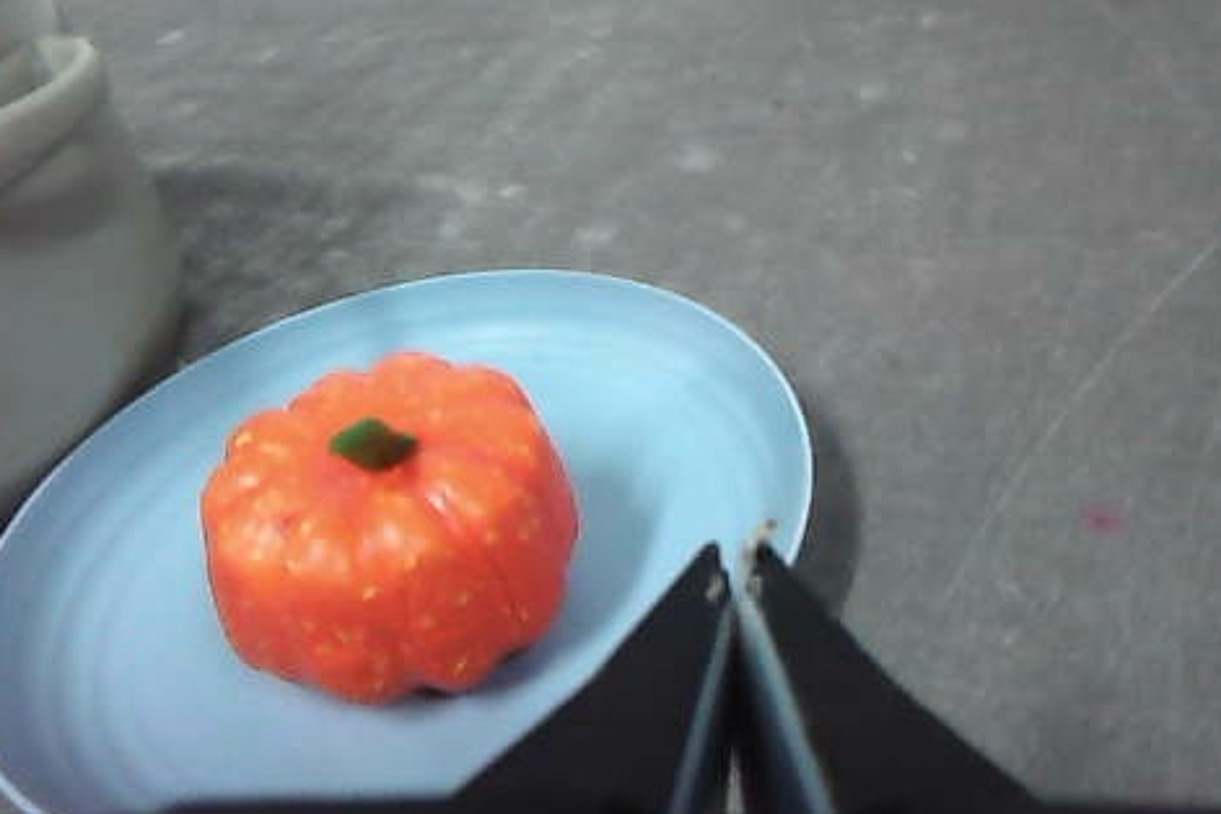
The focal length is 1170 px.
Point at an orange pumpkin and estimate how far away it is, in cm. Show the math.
Pixel: (390, 519)
Edge pixels: (211, 588), (568, 479)
Span in pixels = √((568 - 211)² + (588 - 479)²) = 373 px
Real span ≈ 7.6 cm
Distance from the camera = focal length × real span / span in pixels = 1170 × 7.6 / 373 = 23.8 cm
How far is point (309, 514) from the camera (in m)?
0.24
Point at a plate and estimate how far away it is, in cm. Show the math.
Pixel: (112, 703)
Edge pixels: (7, 794), (706, 310)
Span in pixels = √((706 - 7)² + (794 - 310)²) = 850 px
Real span ≈ 19.6 cm
Distance from the camera = focal length × real span / span in pixels = 1170 × 19.6 / 850 = 27.0 cm
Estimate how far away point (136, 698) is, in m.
0.27
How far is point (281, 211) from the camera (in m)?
0.47
